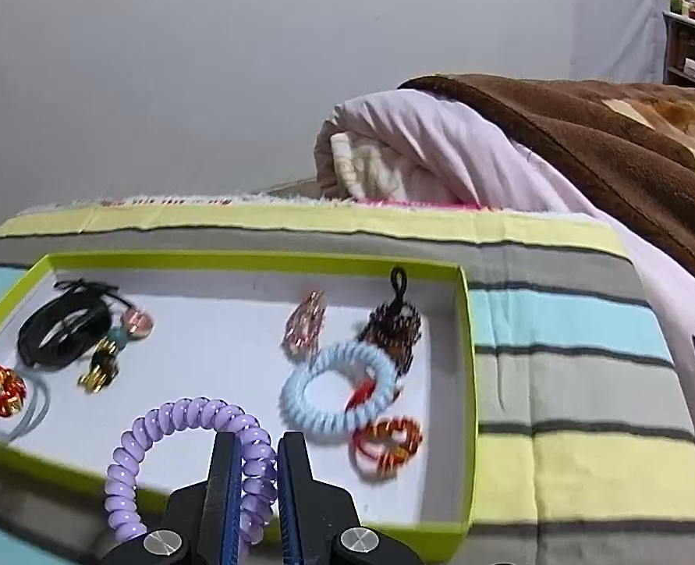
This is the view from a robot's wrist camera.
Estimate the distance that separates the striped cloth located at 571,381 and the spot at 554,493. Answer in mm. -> 66 mm
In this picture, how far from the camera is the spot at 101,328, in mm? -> 257 mm
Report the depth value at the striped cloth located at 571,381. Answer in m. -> 0.225 m
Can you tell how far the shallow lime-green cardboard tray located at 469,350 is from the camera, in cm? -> 21.1 cm
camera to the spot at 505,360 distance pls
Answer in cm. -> 24.3 cm
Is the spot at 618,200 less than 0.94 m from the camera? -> yes
